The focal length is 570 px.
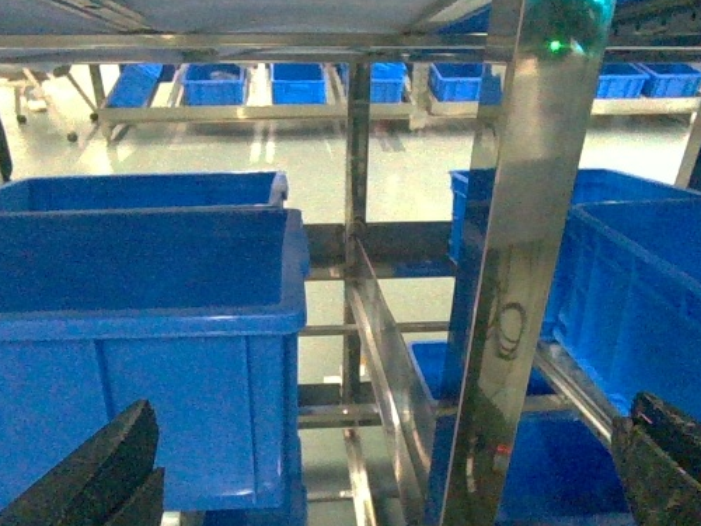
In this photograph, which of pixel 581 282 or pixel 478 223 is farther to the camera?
pixel 581 282

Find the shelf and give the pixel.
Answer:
(519,278)

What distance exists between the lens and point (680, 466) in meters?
0.083

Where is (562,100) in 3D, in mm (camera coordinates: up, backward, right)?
(68, -239, 89)

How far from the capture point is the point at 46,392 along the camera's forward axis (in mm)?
390

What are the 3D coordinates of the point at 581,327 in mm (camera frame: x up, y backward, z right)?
(-71, -623, 253)

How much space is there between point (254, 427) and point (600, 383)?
37.2 cm

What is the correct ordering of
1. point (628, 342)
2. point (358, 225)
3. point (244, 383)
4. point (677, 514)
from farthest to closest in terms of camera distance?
point (358, 225), point (628, 342), point (244, 383), point (677, 514)

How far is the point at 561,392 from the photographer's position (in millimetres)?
658

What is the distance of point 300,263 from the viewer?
1.602ft

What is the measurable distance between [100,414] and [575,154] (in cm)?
35.0

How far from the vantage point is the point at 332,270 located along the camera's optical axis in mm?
1079

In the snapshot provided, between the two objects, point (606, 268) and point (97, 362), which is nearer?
point (97, 362)

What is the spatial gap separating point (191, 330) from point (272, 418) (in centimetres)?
10.3

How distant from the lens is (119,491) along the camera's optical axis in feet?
0.283

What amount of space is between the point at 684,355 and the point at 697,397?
34 mm

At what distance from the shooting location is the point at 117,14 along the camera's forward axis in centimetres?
38.3

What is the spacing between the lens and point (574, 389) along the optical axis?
0.644m
